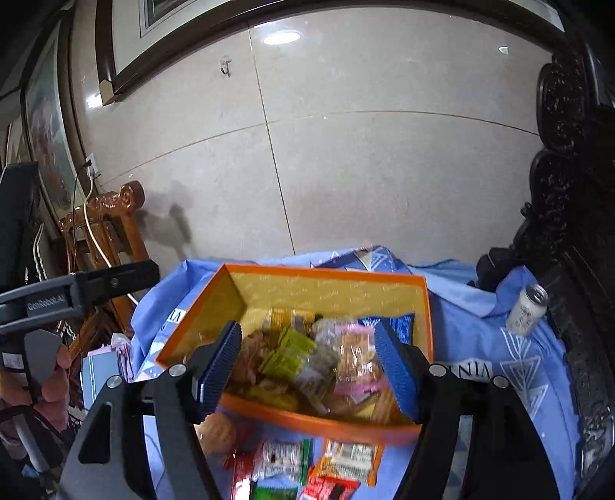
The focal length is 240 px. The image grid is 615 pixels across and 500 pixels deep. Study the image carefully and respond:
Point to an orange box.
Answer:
[327,272]

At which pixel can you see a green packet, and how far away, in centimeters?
(288,354), 30.8 centimeters

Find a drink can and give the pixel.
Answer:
(527, 310)

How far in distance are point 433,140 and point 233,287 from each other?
43.9 cm

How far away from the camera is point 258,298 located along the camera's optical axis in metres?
0.441

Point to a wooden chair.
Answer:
(111,231)

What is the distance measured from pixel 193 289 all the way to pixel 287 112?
0.454 m

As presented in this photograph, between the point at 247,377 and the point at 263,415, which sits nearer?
the point at 263,415

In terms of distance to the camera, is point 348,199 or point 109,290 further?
point 348,199

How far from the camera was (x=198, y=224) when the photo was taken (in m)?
0.540

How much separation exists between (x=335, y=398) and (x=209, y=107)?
1.738 feet

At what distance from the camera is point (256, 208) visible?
476 millimetres

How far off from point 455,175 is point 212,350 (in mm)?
424

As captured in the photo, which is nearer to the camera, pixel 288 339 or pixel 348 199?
pixel 288 339

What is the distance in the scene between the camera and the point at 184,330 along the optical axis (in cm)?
30.9

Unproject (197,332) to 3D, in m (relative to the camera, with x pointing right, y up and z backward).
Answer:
(-0.177, -0.112, -0.335)

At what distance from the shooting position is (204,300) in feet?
1.160

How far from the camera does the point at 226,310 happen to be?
409 mm

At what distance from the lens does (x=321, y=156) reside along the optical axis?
1.245 ft

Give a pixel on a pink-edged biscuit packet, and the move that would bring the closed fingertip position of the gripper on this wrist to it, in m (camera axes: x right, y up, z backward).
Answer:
(358, 358), offset (0.061, -0.085, -0.149)

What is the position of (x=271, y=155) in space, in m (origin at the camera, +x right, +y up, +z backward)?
(-0.068, 0.193, -0.397)

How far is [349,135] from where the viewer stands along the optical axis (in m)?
0.345

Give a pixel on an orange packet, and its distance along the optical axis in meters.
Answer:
(350,460), 0.212 meters
